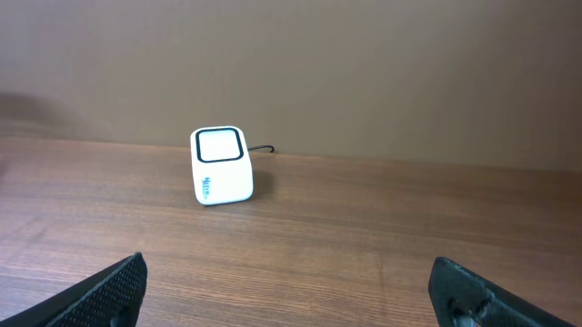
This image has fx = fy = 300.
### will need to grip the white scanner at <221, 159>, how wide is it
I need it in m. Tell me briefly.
Best guess: 0.088 m.

